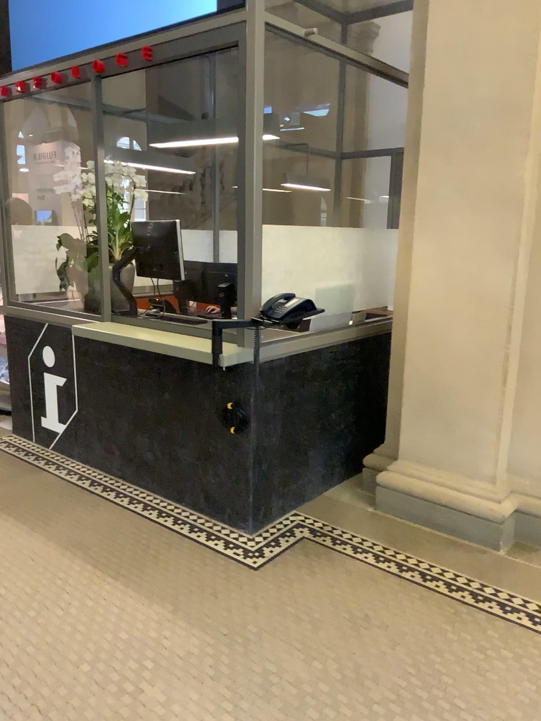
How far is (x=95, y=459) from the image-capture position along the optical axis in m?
3.92

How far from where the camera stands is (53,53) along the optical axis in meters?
3.58

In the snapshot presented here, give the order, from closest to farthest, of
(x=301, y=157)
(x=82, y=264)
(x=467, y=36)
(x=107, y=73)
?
(x=467, y=36) → (x=107, y=73) → (x=301, y=157) → (x=82, y=264)

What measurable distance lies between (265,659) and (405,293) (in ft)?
6.36

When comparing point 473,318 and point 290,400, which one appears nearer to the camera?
point 473,318

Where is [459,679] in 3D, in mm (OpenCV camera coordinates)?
(668, 1141, 2137)

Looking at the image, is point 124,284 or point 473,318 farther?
point 124,284

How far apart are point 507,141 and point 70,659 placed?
284cm

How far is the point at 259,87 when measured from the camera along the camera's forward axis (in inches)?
107

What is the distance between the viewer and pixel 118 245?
4.17m

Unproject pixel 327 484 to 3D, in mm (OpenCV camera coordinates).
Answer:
(336, 767, 3648)

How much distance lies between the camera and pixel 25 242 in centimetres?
441

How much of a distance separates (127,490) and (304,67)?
2.70m

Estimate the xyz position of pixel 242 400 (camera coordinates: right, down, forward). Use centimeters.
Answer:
(-15, 21, 302)

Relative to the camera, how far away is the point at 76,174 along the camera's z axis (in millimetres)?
3955

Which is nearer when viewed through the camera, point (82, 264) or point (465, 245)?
point (465, 245)

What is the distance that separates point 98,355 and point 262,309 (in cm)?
144

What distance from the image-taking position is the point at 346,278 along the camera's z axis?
11.7 ft

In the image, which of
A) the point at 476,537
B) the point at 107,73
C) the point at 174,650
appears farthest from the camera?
the point at 107,73

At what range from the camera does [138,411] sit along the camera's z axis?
3582 mm

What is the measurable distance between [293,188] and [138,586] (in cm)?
237

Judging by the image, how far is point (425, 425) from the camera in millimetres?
3270

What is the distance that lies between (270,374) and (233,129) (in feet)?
4.44
